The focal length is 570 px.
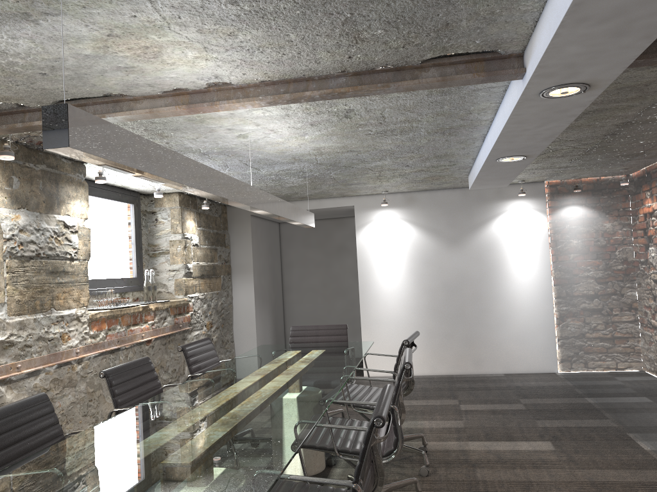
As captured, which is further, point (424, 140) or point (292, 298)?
point (292, 298)

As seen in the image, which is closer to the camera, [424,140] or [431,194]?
[424,140]

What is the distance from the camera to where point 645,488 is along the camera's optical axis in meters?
3.09

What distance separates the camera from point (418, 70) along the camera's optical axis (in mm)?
2487

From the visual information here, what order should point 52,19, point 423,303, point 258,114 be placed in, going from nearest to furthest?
1. point 52,19
2. point 258,114
3. point 423,303

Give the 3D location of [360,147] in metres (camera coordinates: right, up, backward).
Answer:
(0.23, 0.71, -4.08)

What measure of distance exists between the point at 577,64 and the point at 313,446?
198 cm

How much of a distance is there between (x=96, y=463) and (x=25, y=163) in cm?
237

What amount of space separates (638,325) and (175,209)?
13.7ft

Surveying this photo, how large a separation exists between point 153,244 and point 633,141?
434cm

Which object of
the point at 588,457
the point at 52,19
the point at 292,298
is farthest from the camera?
the point at 292,298

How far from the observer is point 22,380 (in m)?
3.37

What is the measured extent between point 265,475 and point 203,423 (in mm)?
692

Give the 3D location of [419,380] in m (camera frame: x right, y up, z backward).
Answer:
(1.01, -1.50, -6.30)

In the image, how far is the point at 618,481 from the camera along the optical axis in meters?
3.21

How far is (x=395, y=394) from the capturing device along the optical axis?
2624mm

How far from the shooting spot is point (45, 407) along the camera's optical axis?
2.33 metres

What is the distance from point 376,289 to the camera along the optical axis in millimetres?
6714

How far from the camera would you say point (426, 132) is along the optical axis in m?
3.75

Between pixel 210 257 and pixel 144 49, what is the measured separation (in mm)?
4360

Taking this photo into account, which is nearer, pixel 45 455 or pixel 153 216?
pixel 45 455

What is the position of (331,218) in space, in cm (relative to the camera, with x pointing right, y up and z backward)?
(4, 40, -819)

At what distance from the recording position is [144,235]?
18.7 ft
